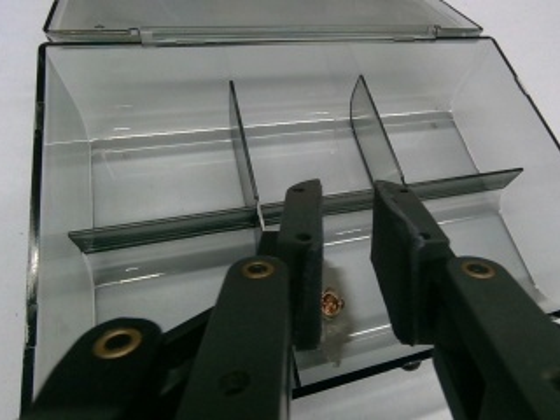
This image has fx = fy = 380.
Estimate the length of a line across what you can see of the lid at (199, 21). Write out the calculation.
Real size ≈ 18.0 cm
Endpoints: (48, 21), (471, 21)
Size in pixels = 471 − 48 = 423 px
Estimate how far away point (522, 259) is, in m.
0.174
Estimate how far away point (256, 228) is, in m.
0.145
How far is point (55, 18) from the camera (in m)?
0.134
